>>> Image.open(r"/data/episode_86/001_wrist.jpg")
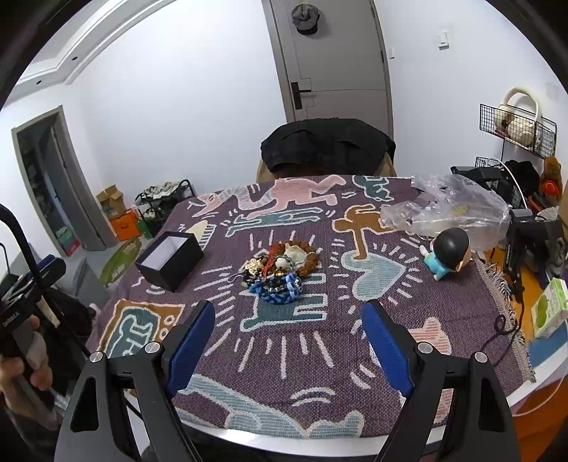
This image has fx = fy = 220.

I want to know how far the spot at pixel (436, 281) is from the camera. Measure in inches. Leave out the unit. 12
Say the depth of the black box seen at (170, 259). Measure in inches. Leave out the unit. 15
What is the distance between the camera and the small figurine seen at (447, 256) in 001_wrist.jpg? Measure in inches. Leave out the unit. 10
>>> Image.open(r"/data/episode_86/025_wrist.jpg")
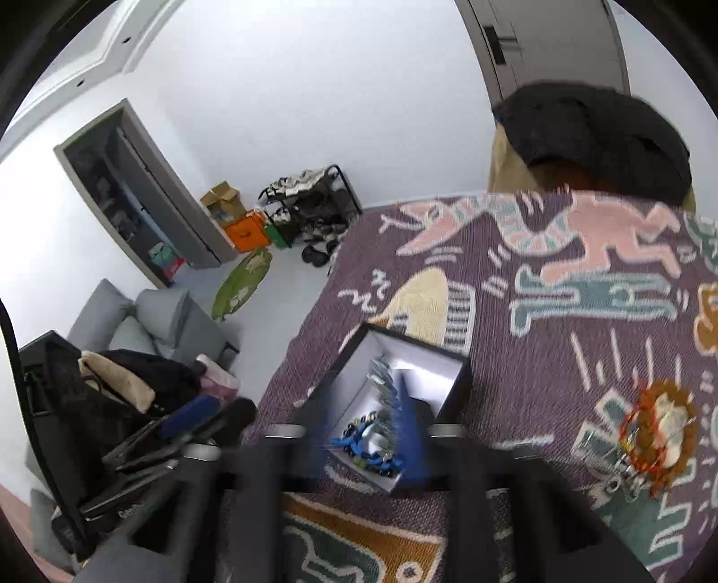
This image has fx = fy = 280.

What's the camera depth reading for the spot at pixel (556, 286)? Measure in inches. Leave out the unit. 10
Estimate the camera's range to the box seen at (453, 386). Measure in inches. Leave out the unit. 7
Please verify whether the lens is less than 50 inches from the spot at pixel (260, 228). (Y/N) N
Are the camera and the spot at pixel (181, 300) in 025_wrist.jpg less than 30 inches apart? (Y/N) N
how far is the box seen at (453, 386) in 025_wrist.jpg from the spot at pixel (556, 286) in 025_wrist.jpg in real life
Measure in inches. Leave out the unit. 7
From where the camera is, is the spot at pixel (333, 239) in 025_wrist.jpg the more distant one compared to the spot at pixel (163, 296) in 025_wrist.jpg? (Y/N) Y
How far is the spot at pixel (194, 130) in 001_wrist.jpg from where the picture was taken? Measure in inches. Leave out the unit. 64
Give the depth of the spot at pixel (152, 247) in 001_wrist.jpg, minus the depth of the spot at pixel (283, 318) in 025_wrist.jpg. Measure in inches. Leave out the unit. -47
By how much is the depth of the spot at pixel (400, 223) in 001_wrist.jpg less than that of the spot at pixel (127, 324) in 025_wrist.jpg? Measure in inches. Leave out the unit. 34
